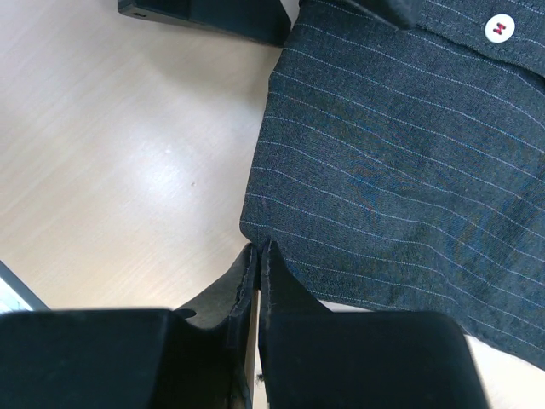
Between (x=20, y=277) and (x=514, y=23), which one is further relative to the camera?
(x=20, y=277)

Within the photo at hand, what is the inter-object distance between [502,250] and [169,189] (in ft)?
0.614

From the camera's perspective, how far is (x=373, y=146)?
0.547 feet

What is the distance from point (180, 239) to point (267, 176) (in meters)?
0.068

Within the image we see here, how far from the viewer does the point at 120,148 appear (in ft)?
0.606

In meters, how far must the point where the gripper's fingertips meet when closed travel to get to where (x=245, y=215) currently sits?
0.024

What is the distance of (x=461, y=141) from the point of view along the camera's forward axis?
164 mm

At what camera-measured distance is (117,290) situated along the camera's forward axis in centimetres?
19.8

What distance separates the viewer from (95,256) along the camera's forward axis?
0.194m

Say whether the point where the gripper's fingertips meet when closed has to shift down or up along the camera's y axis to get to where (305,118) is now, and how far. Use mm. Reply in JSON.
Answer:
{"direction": "up", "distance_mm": 62}

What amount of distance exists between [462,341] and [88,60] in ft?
0.676

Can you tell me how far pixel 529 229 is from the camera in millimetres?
178

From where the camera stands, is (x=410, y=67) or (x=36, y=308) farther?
(x=36, y=308)

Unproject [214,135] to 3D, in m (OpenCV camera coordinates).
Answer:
(-0.033, -0.040, 0.186)

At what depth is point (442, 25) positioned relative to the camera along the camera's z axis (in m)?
0.154

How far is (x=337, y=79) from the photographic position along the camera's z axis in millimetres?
162

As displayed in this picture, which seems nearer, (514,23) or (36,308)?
(514,23)

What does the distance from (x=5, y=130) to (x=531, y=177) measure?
0.918ft

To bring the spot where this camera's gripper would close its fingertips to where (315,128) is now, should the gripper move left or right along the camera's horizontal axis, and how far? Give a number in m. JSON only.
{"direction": "right", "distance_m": 0.025}

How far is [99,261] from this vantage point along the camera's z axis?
19.4 centimetres

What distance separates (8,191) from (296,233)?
6.33 inches

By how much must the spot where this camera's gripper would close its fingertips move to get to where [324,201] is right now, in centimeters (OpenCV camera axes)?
(3.0, -2.2, 2.0)

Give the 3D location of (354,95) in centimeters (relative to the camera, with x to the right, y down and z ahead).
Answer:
(3.9, -5.4, 16.2)

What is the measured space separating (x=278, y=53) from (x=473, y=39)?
95mm

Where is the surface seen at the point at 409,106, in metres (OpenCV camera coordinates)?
(0.065, -0.049, 0.162)
